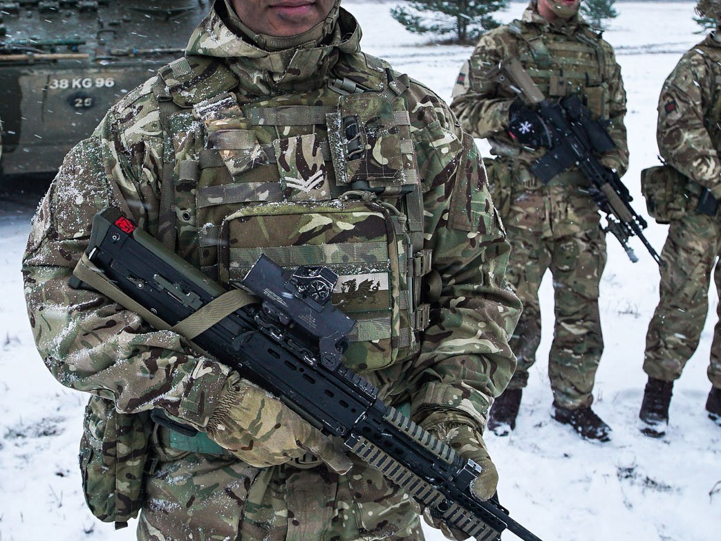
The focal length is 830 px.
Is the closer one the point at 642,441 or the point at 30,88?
the point at 642,441

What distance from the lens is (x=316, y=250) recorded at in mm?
1811

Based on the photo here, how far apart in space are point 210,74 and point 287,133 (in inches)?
9.4

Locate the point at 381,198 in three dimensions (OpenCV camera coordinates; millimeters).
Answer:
(45, -164, 1907)

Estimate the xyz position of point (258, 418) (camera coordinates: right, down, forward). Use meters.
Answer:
(-0.21, 0.30, 1.70)

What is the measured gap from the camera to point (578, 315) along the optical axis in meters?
4.70

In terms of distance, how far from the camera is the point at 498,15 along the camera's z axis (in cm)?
3287

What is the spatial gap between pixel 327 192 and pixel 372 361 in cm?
39

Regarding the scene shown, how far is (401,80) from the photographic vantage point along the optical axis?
2.03 metres

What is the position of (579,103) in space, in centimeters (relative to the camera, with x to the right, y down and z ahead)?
(113, -88, 449)

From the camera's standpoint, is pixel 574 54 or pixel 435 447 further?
pixel 574 54

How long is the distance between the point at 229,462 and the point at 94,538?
190 centimetres

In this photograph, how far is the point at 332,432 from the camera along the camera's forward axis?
5.91 ft

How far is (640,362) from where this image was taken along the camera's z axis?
225 inches

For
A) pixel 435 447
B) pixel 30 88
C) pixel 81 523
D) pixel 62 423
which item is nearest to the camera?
pixel 435 447

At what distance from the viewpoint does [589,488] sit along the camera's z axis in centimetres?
419

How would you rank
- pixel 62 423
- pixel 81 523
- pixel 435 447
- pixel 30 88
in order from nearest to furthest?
pixel 435 447
pixel 81 523
pixel 62 423
pixel 30 88

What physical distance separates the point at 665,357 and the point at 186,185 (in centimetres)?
367

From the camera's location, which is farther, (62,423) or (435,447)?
(62,423)

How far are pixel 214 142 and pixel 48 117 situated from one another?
217 inches

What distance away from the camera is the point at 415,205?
6.33 feet

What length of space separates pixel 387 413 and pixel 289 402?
0.21 metres

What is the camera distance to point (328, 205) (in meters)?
1.82
